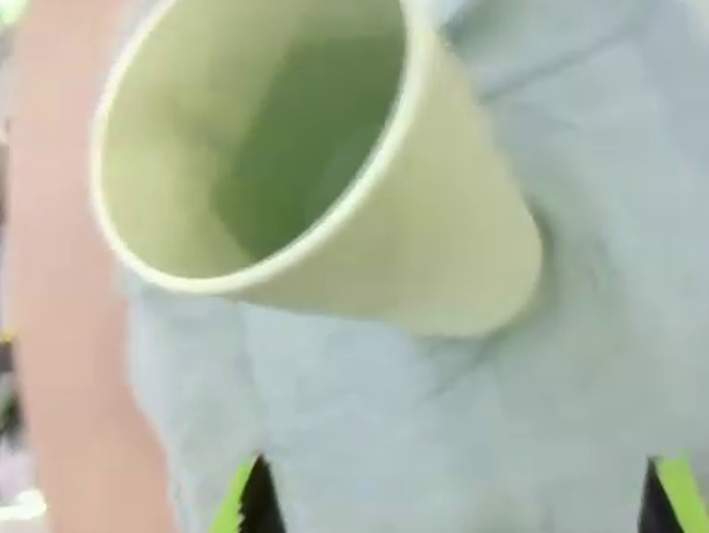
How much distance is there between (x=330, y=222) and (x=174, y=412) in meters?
0.232

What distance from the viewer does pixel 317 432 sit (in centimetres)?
28.8

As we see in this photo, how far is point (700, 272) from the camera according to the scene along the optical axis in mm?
224

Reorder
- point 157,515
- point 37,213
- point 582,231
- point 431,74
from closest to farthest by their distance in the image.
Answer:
point 431,74 < point 582,231 < point 157,515 < point 37,213

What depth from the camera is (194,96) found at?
0.179m

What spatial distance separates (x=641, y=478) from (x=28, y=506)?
56.8 cm

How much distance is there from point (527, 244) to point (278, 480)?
153 millimetres

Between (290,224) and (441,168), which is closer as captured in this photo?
(441,168)

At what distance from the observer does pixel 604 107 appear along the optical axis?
0.838ft

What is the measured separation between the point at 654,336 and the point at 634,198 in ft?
0.181

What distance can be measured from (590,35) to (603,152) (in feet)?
0.179

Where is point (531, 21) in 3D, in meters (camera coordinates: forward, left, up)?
(0.277, -0.076, 0.110)

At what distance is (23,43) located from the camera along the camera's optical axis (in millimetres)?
521

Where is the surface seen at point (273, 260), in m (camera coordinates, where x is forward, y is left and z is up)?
(0.124, 0.015, 0.001)

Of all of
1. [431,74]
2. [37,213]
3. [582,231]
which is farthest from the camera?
[37,213]

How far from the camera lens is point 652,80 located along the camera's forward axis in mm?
245

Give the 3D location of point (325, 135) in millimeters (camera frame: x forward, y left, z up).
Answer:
(219, 10, 43)

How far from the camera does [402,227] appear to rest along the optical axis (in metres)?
0.137

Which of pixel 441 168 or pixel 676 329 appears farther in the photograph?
pixel 676 329

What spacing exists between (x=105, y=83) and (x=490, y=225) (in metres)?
0.349

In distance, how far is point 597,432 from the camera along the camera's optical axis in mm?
232

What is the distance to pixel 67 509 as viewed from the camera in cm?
37.8

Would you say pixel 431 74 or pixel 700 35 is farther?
pixel 700 35
